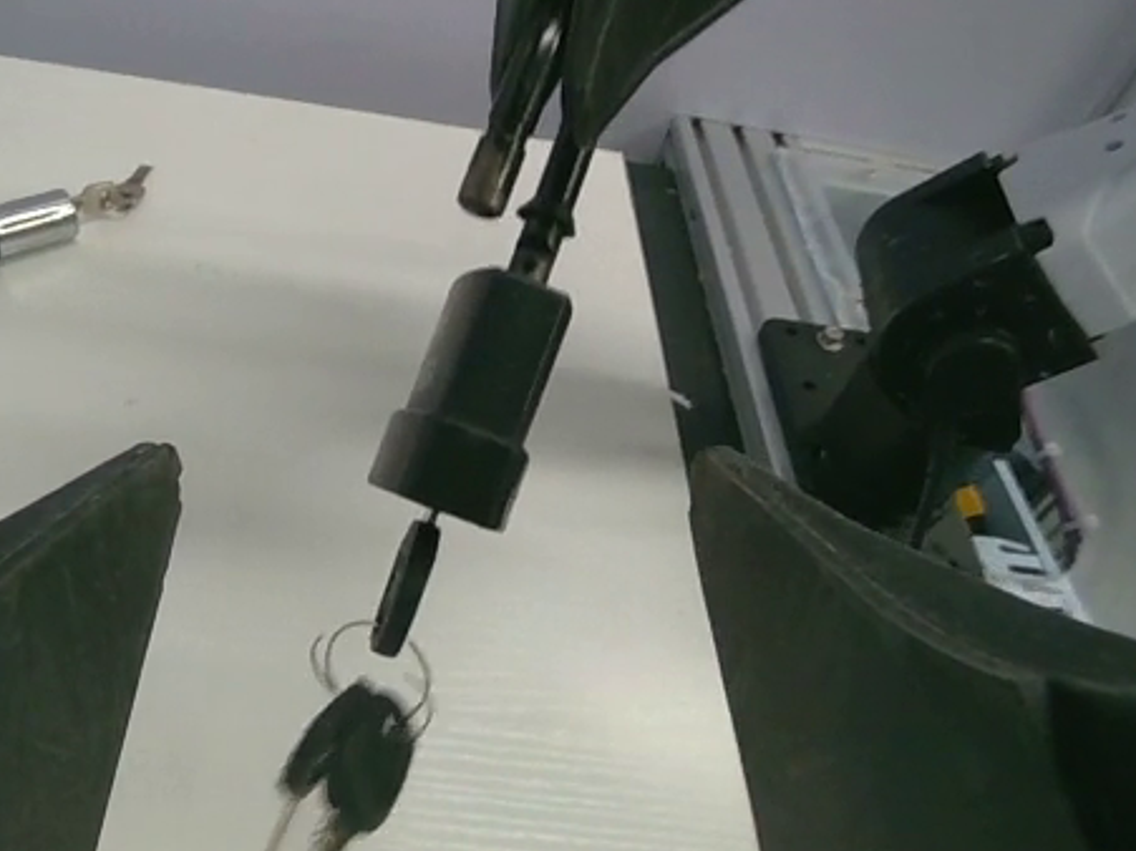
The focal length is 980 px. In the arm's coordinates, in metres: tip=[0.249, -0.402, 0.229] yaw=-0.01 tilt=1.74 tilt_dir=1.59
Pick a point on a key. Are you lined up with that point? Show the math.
Key: at (366, 776)
Going straight down, the gripper lands at: (376, 697)
Error right in the image: about -0.001 m
Error up in the image: about -0.013 m
Image right, in the arm's axes = (cos(yaw), sin(yaw)) = (cos(-0.01), sin(-0.01)) = (1.000, -0.010)
Image up, in the arm's axes = (-sin(yaw), cos(yaw)) = (0.010, 1.000)
Move = error right * image right + error up * image up = -0.001 * (1.000, -0.010) + (-0.013) * (0.010, 1.000) = (-0.001, -0.013) m
Goal = tip + move = (0.249, -0.402) + (-0.001, -0.013) = (0.248, -0.415) m
Distance to move = sqrt((-0.001)^2 + (-0.013)^2) = 0.013 m
Lined up (within 0.02 m)? 0.013 < 0.02, so yes
